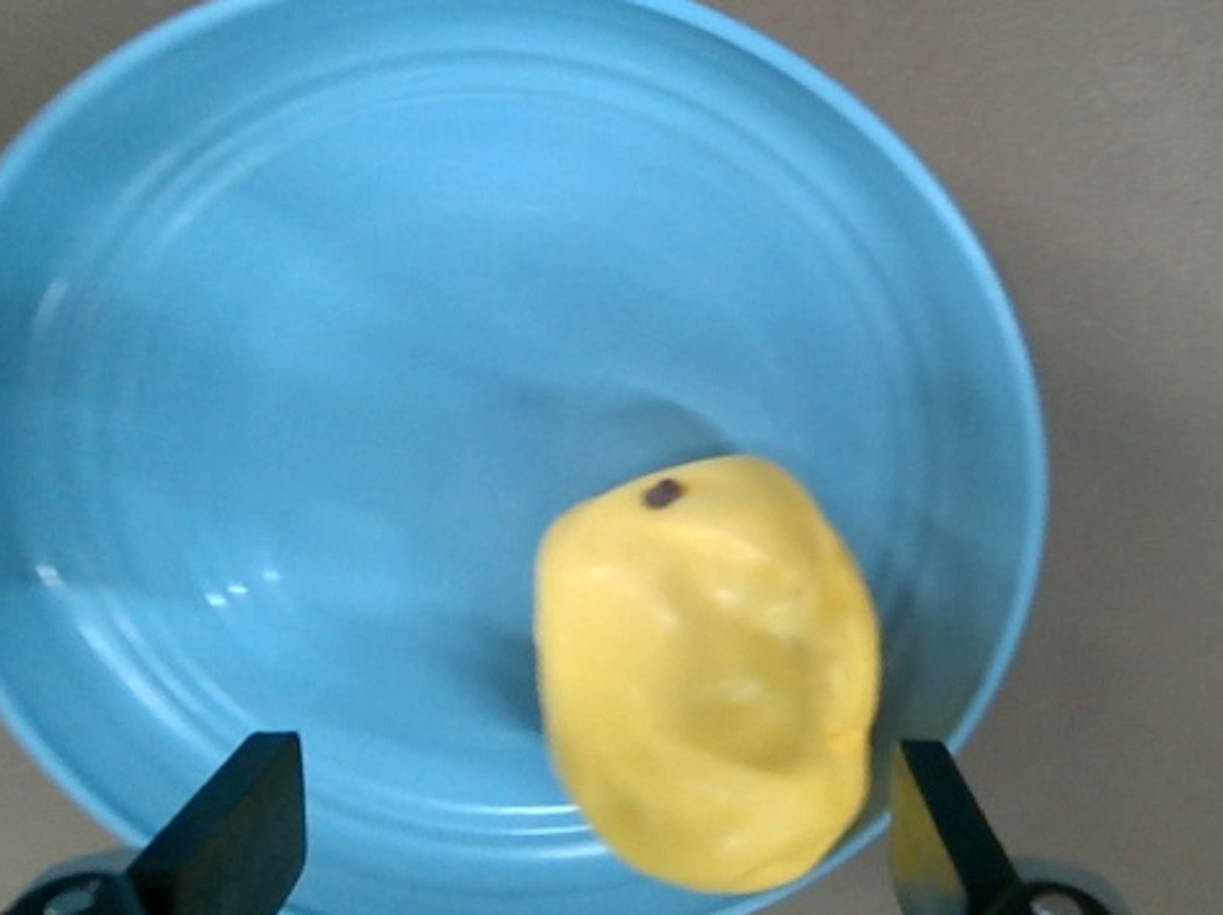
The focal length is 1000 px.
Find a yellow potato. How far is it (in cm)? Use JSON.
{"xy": [707, 675], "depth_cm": 16.3}
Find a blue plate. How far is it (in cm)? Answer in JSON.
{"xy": [228, 417], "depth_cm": 18.4}
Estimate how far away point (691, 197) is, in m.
0.173
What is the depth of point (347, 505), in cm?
19.2
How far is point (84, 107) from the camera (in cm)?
15.0
